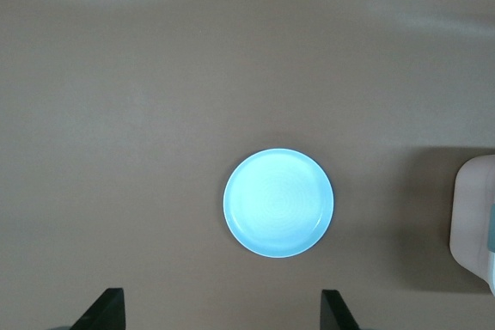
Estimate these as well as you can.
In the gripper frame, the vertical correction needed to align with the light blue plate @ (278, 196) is 2 millimetres up.
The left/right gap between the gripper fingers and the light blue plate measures 69 millimetres to the right.
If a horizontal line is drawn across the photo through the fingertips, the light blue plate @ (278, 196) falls above it.
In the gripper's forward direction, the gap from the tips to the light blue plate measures 413 millimetres.
